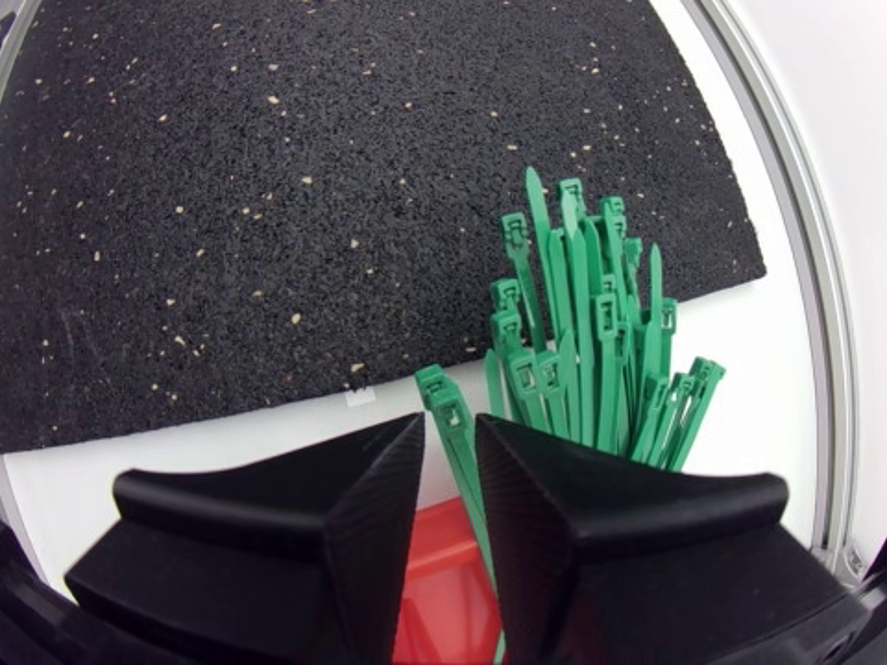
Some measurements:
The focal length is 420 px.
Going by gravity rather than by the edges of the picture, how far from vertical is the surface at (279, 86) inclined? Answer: 89°
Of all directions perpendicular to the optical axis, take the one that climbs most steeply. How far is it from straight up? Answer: 78°
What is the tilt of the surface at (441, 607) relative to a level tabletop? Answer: 1°
